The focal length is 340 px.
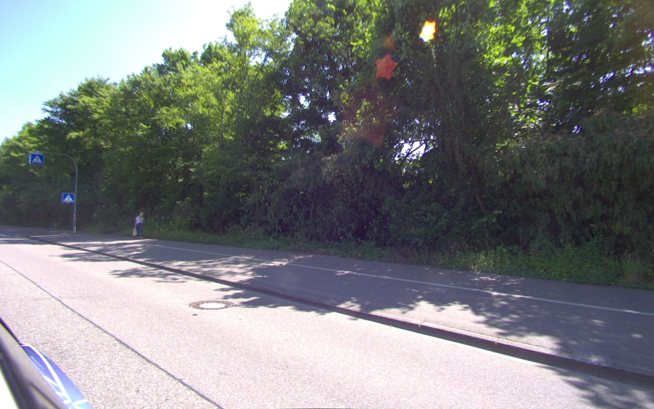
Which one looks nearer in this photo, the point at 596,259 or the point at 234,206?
the point at 596,259

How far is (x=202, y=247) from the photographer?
1588 centimetres

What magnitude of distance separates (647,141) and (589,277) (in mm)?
2795

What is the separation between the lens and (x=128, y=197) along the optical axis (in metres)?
24.9

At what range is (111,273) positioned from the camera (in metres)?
9.40

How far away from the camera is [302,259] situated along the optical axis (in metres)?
11.3

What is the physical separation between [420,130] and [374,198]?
112 inches

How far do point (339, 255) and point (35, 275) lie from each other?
8.43 m

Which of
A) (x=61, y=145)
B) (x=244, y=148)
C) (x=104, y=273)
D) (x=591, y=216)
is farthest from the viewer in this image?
(x=61, y=145)

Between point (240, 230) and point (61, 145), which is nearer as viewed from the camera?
point (240, 230)

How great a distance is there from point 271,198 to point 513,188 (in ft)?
34.2

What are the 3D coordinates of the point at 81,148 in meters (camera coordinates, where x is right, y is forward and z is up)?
(-19.89, 28.13, 4.39)

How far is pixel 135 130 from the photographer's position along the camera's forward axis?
22.1 metres

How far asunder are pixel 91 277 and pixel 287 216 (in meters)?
7.96

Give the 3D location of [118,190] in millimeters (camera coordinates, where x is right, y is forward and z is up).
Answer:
(-16894, 28182, 1015)

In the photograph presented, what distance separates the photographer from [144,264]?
1099 cm

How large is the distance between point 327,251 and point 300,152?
262 inches

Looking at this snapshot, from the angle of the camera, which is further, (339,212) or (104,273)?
(339,212)

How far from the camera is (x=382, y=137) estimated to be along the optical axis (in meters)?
11.8

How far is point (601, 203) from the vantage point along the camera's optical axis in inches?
306

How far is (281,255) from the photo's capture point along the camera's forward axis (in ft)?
40.5

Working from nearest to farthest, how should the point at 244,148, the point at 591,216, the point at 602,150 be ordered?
the point at 602,150 < the point at 591,216 < the point at 244,148

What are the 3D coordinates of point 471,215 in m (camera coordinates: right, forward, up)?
(4.59, 10.42, -0.38)
